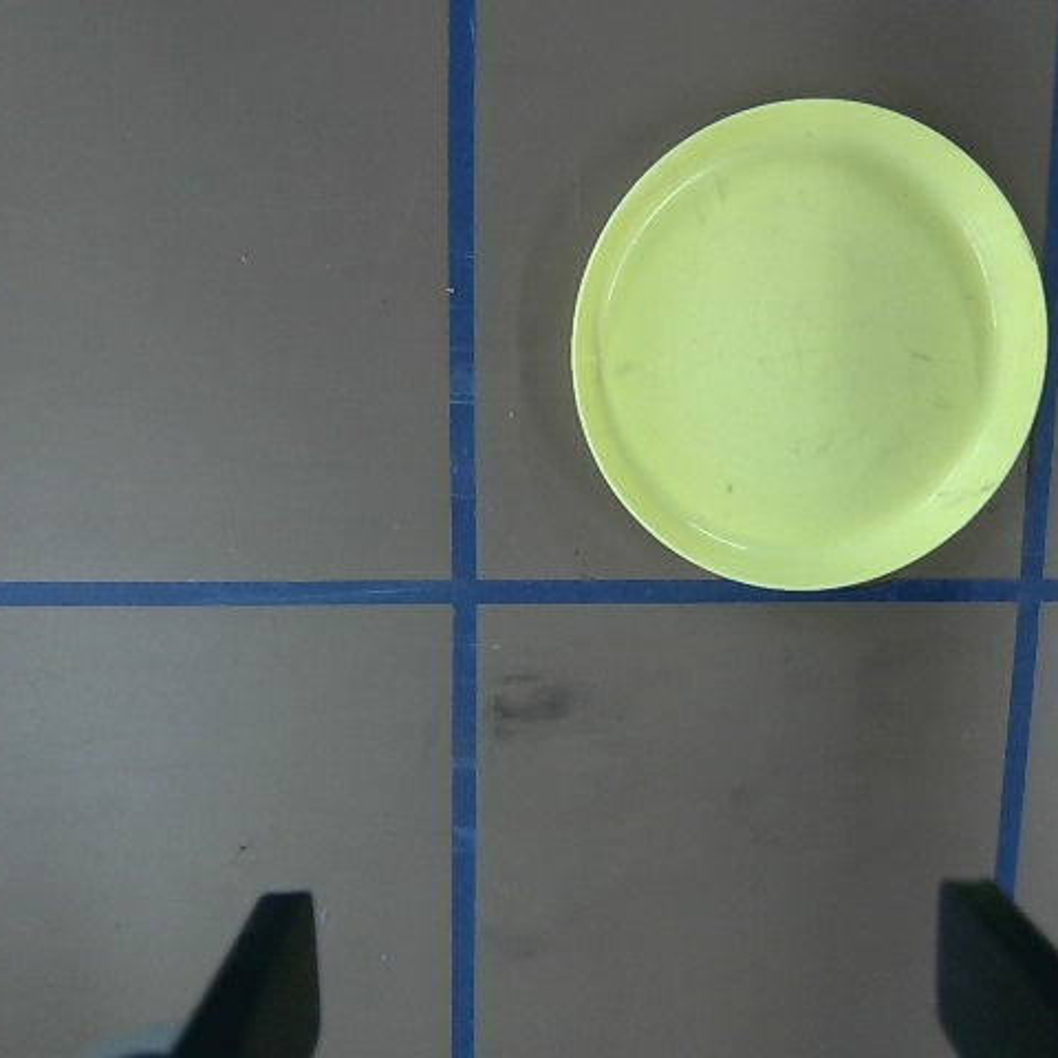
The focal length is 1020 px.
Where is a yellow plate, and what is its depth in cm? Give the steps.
Location: (810, 331)
Opposite edges: (810, 100), (810, 587)
Size in the image = 587 - 100 = 487 px
Actual size ≈ 18.7 cm
Distance from the camera = focal length · actual size / size in the image = 1020 · 18.7 / 487 = 39.2 cm
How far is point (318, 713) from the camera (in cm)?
42.2
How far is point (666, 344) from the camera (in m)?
0.403
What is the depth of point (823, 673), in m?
0.431
